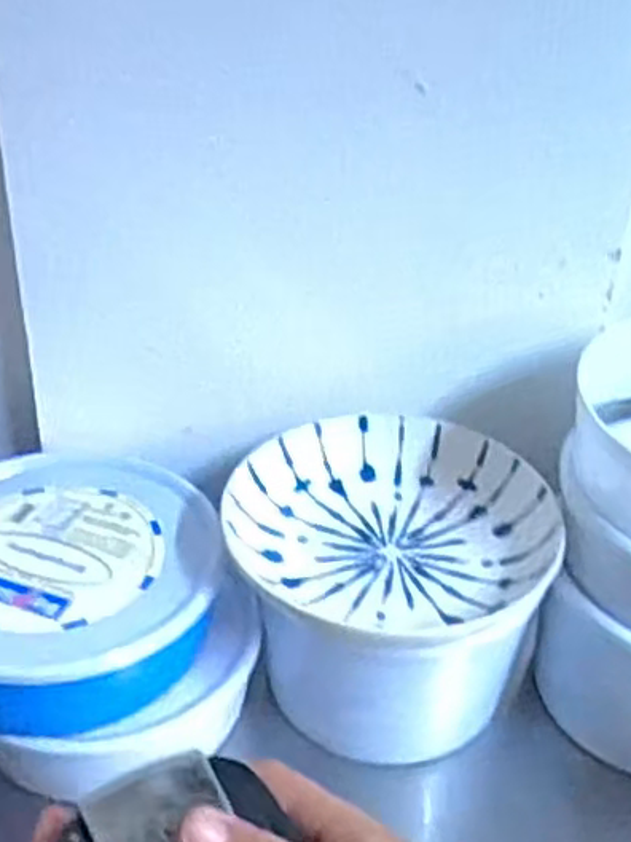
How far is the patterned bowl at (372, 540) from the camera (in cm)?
65.6
